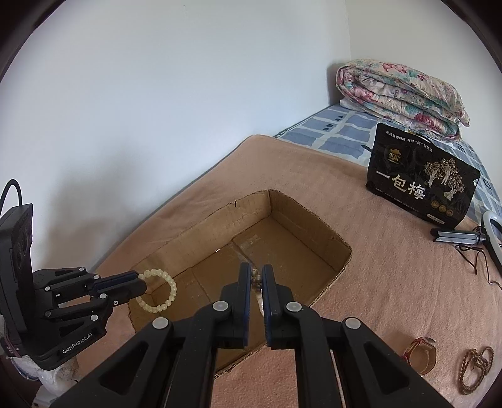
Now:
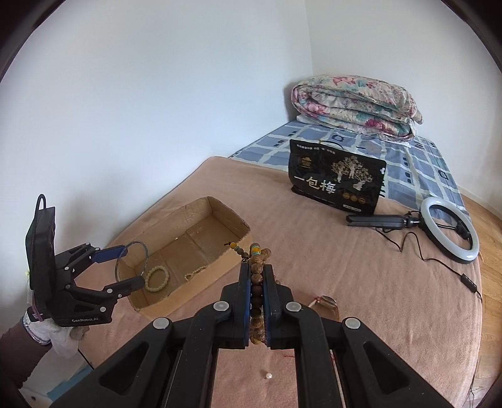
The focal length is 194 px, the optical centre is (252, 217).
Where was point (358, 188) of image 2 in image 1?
[449, 198]
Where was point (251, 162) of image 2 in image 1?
[304, 145]
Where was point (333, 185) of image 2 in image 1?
[423, 190]
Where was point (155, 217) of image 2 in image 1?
[181, 213]
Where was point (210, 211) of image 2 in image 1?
[269, 210]
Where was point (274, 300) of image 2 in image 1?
on the gripper
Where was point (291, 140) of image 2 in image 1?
[379, 124]
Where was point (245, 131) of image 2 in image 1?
[290, 109]
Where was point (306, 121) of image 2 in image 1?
[350, 107]
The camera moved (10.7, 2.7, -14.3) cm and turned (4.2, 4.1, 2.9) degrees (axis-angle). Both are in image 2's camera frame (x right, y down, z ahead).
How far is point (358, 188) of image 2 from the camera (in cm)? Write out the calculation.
In image 1: (449, 198)
Lens distortion: too large to triangulate
Depth ≈ 38.2 cm
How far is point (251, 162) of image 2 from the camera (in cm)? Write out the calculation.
In image 1: (304, 145)
Lens distortion: too large to triangulate
Depth ≈ 69.9 cm
